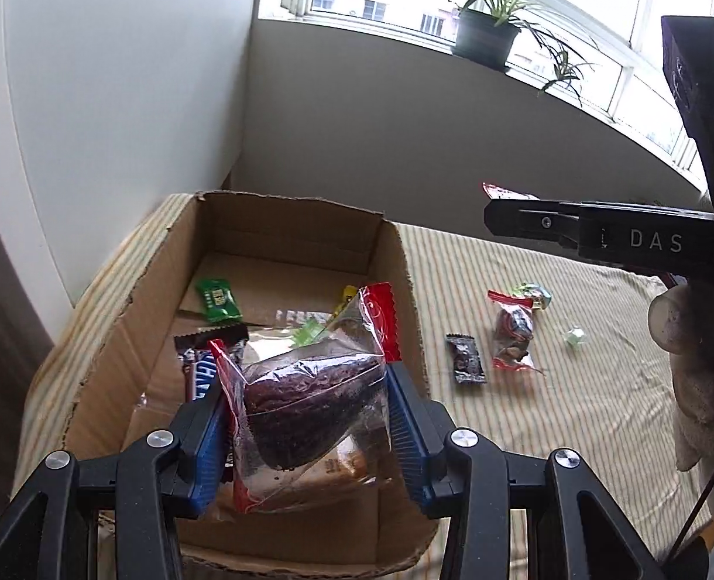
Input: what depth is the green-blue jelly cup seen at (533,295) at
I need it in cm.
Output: 34.8
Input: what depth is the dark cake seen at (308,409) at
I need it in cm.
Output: 9.8
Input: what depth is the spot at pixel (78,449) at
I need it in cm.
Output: 11.8
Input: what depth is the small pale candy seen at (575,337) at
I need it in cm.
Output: 32.7
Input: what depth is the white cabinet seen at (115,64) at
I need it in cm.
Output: 19.2
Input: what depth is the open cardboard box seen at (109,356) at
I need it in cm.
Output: 15.4
